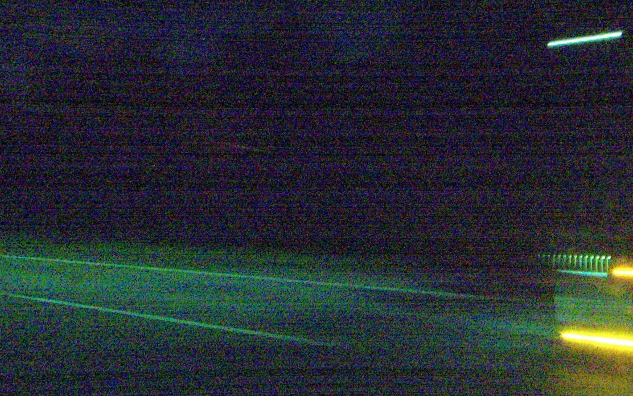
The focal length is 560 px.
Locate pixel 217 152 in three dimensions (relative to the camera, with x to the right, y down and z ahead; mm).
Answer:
(-4658, -2042, 26823)

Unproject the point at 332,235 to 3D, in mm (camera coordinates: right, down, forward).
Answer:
(447, 958, 15125)

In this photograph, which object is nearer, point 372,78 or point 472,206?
point 472,206

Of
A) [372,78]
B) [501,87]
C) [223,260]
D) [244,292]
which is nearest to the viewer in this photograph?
[244,292]

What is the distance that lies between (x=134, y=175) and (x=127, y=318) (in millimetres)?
23569

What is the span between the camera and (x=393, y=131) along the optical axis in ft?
61.8

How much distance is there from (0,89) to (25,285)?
40839 mm

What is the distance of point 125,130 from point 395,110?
60.4 feet

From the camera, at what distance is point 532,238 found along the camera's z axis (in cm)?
1196

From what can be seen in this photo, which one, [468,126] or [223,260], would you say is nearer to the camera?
[223,260]

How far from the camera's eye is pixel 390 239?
13.9 m

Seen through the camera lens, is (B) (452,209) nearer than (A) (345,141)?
Yes

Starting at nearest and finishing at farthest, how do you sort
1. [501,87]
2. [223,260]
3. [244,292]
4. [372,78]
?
1. [244,292]
2. [223,260]
3. [501,87]
4. [372,78]

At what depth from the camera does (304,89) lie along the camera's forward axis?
2614cm

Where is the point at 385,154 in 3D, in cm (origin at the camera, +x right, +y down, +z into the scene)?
(243, -147, 1941)

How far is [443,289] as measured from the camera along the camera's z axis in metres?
9.96

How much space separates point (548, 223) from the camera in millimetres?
14620

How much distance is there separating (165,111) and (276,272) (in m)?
19.6

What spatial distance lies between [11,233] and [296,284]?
18.1 metres

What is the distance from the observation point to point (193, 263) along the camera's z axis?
14.8m

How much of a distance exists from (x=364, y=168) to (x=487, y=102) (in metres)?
4.67

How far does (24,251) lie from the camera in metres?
18.8

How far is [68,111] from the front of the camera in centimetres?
3390
